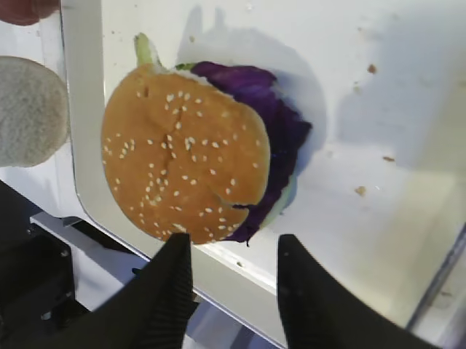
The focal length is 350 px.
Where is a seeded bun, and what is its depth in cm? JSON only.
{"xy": [186, 152], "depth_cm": 15.7}
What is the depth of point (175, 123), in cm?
15.7
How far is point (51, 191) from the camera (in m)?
0.378
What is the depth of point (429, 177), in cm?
15.9
